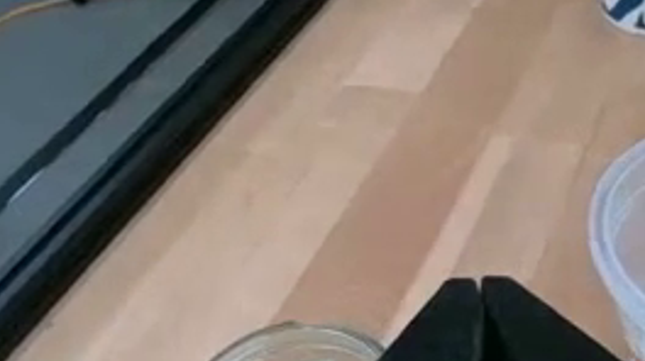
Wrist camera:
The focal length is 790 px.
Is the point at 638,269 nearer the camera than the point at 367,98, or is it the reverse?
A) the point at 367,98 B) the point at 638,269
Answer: B
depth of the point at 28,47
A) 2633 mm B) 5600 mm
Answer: A
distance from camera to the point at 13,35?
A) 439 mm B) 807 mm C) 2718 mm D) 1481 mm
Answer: C
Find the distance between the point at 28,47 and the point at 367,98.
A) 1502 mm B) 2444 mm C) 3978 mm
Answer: B
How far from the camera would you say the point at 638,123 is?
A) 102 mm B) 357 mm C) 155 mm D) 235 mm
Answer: B
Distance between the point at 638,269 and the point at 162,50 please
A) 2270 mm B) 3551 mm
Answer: A
